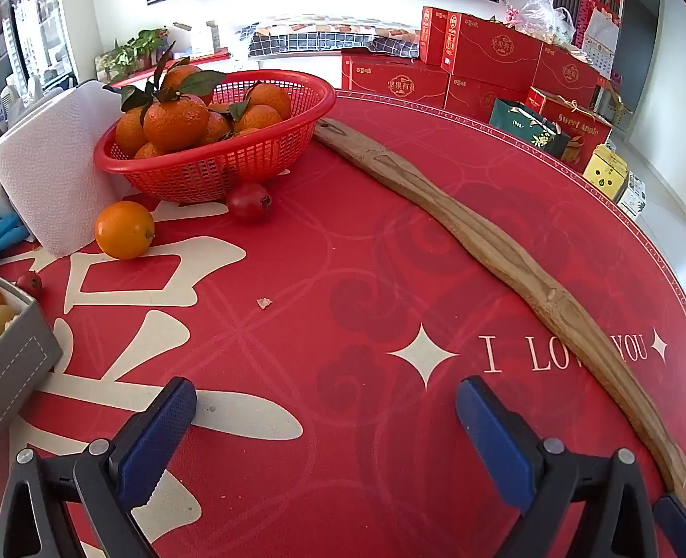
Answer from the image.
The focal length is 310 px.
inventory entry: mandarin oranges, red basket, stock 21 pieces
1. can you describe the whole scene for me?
it's an indoor room with a big red tabletop decorated with white characters and english lettering. fruit and a paper roll sit toward the left, and a long piece of carved-looking wood runs down the right side. red gift boxes and bags are stacked in the background, and two dark gripper jaws with blue pads reach in from the bottom.
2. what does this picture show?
a gripper is over a red table with a basket of oranges, some loose fruit and a long wooden stick on it.
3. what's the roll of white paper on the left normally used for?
it's used for wiping up spills and drying things.
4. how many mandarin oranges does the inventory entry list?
it lists 21 pieces.
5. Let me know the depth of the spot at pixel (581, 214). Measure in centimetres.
20.4 centimetres.
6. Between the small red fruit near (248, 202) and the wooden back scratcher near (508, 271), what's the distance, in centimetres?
14.2 centimetres.
